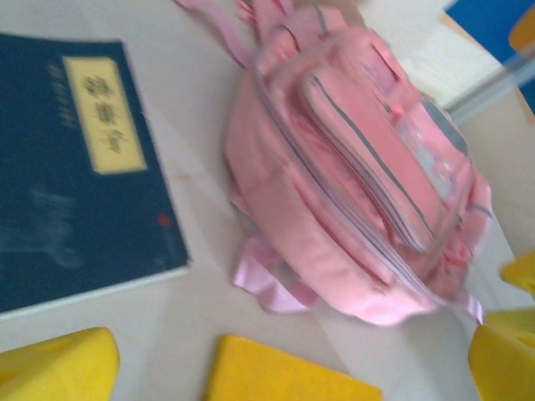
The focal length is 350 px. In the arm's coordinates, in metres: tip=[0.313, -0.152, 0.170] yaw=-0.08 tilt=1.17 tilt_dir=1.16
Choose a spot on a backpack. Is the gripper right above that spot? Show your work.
Backpack: at (358, 179)
Where the gripper would land: (126, 397)
Offset right in the picture ≈ 0.136 m
Offset up in the picture ≈ 0.176 m
Picture right, in the arm's axes = (cos(yaw), sin(yaw)) = (cos(-0.08), sin(-0.08)) = (0.997, -0.080)
Picture up, in the arm's axes = (-sin(yaw), cos(yaw)) = (0.080, 0.997)
Move = offset right * picture right + offset up * picture up = 0.136 * (0.997, -0.080) + 0.176 * (0.080, 0.997) = (0.150, 0.165) m
New position = tip + move = (0.313, -0.152) + (0.150, 0.165) = (0.463, 0.013) m
Length of the move = sqrt(0.150^2 + 0.165^2) = 0.223 m
Lined up (within 0.02 m)? 0.223 >= 0.02, so no
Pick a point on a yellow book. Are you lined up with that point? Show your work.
Yellow book: at (286, 389)
Where the gripper would land: (126, 397)
Offset right in the picture ≈ 0.101 m
Offset up in the picture ≈ 0.010 m
Picture right, in the arm's axes = (cos(yaw), sin(yaw)) = (cos(-0.08), sin(-0.08)) = (0.997, -0.080)
Picture up, in the arm's axes = (-sin(yaw), cos(yaw)) = (0.080, 0.997)
Move = offset right * picture right + offset up * picture up = 0.101 * (0.997, -0.080) + 0.010 * (0.080, 0.997) = (0.101, 0.002) m
New position = tip + move = (0.313, -0.152) + (0.101, 0.002) = (0.414, -0.150) m
Length of the move = sqrt(0.101^2 + 0.002^2) = 0.101 m
Lined up (within 0.02 m)? 0.101 >= 0.02, so no
